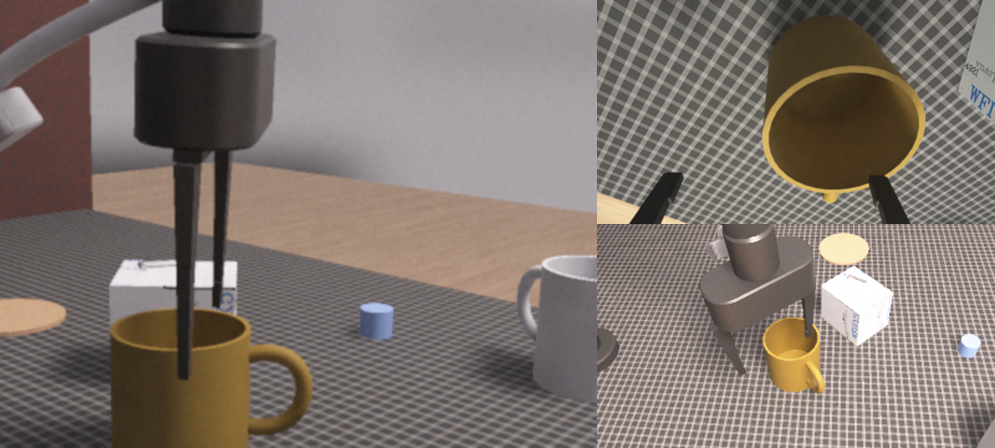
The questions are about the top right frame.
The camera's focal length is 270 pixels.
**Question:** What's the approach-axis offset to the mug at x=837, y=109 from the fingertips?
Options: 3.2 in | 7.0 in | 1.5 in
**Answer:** 3.2 in

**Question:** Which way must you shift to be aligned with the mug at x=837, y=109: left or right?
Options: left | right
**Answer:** right

